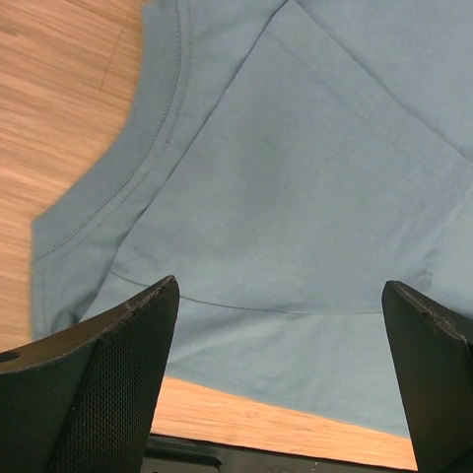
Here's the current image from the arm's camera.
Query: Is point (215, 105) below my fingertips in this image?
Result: no
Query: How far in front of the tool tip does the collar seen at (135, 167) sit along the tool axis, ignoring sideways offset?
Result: about 11.0 cm
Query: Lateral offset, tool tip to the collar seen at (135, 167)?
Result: left: 9.5 cm
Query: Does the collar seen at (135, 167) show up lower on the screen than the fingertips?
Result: no
